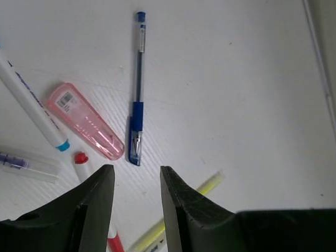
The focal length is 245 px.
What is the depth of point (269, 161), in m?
0.374
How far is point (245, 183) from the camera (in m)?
0.353
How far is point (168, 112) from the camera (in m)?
0.268
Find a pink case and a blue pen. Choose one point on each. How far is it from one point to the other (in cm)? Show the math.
Pink case: pixel (85, 120), depth ≈ 21.2 cm
Blue pen: pixel (137, 90), depth ≈ 24.4 cm
Difference across the image ≈ 5.5 cm
Depth difference = 24.4 − 21.2 = 3.2 cm
Straight-line distance = √(difference across the image² + depth difference²) = √(5.5² + 3.2²) = 6.4 cm
